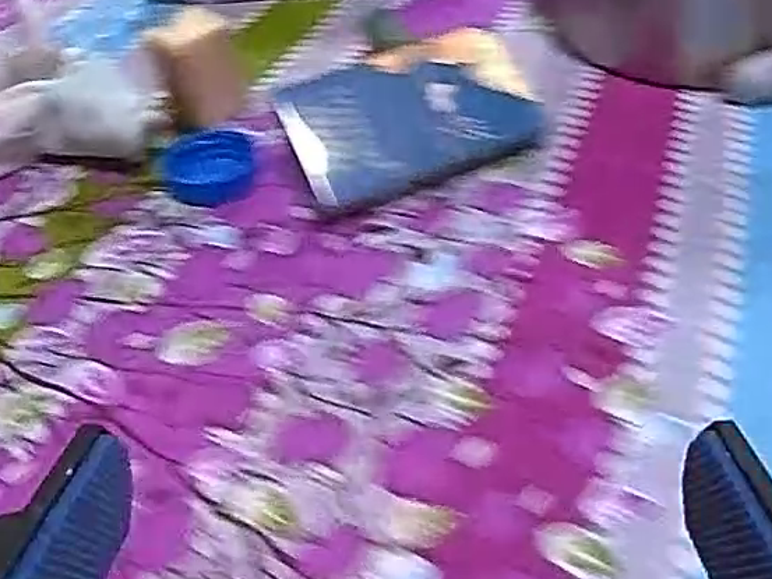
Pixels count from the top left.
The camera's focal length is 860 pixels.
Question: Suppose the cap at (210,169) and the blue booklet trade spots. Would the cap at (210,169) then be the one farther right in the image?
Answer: Yes

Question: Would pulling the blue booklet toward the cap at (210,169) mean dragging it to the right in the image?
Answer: No

